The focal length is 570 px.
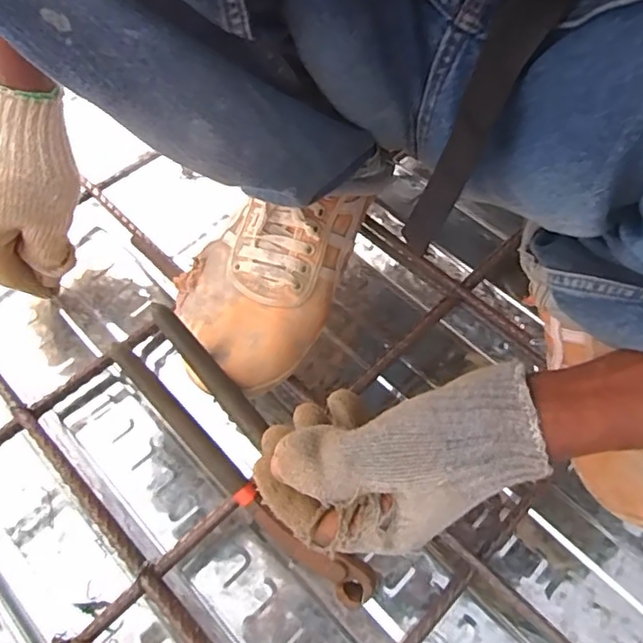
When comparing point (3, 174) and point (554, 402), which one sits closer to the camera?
point (554, 402)

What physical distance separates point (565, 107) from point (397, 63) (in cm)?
10.9

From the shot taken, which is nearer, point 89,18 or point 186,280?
point 89,18

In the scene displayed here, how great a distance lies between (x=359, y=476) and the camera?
0.284 m

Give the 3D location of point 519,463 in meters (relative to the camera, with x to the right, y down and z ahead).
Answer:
(0.094, 0.067, 0.271)

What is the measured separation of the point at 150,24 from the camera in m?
0.226

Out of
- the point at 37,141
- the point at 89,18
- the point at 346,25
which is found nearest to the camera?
the point at 89,18

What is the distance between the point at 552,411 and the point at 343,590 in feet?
0.579

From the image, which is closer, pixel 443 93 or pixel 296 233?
pixel 443 93

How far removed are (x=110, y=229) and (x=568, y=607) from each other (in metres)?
0.484

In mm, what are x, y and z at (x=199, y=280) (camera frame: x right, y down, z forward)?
(-86, -29, 405)

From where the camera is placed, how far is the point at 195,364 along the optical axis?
1.150 feet

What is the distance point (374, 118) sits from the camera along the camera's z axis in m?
0.351

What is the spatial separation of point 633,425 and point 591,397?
21 mm

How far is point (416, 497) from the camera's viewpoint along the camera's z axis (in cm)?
28.0

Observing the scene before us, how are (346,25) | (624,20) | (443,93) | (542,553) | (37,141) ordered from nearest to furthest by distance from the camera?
(624,20)
(346,25)
(443,93)
(37,141)
(542,553)

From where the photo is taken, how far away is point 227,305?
38.3cm

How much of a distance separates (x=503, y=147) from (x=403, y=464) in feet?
0.563

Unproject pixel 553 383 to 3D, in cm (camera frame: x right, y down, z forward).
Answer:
(11.5, 3.1, 28.4)

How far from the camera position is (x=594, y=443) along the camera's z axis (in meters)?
0.271

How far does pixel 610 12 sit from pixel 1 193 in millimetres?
357

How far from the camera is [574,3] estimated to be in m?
0.235

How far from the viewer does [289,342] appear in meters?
0.378
